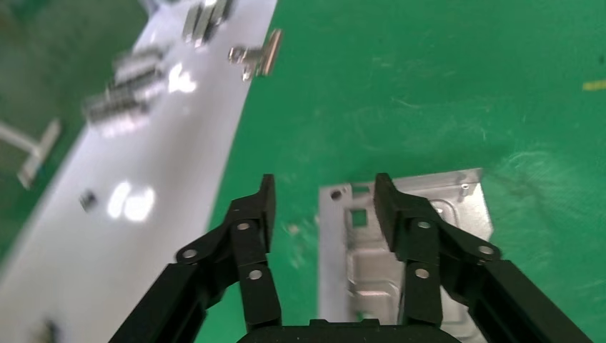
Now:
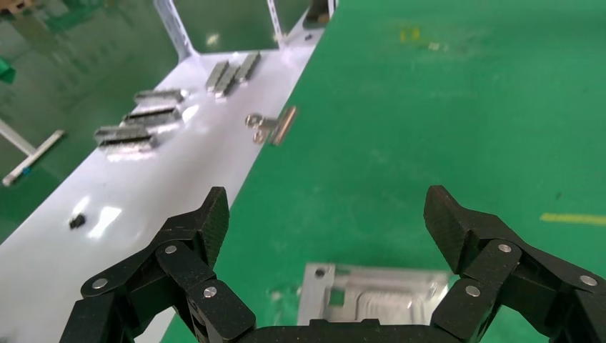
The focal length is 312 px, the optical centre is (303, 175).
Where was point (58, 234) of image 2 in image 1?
[75, 217]
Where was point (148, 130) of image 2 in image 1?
[135, 98]
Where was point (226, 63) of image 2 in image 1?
[199, 7]
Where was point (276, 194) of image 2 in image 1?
[276, 126]
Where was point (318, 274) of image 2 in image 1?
[334, 196]
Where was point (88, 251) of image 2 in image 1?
[108, 229]
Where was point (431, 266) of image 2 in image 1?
[459, 167]
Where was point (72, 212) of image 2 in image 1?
[82, 195]
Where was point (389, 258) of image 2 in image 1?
[409, 167]
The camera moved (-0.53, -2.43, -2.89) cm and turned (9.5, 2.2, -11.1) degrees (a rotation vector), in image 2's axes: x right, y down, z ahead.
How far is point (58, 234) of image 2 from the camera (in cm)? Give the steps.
Match in image 1: (75, 217)
Lens distortion: small
With the camera's turn undone = (75, 217) rotated by (-9.5, -2.2, 11.1) degrees = (41, 224)
Disparity in x = 41 − 58 = -17 px
Pixels from centre = 41 − 303 = -262 px
Depth = (focal length × move right − pixels from centre × move ahead) ÷ disparity = (312 × (-0.53) − (-262) × (-2.89)) ÷ (-17) = (-165.36 − 757.18) ÷ (-17) = -922.54 ÷ (-17) = 54.3 cm
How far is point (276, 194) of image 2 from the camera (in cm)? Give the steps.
Match in image 1: (276, 126)
Lens distortion: small
With the camera's turn undone = (276, 126) rotated by (-9.5, -2.2, 11.1) degrees = (269, 172)
Disparity in y = 172 − 194 = -22 px
Pixels from centre = 172 − 175 = -3 px
Depth = (focal length × move down − pixels from centre × move ahead) ÷ disparity = (312 × (-2.43) − (-3) × (-2.89)) ÷ (-22) = (-758.16 − 8.67) ÷ (-22) = -766.83 ÷ (-22) = 34.9 cm
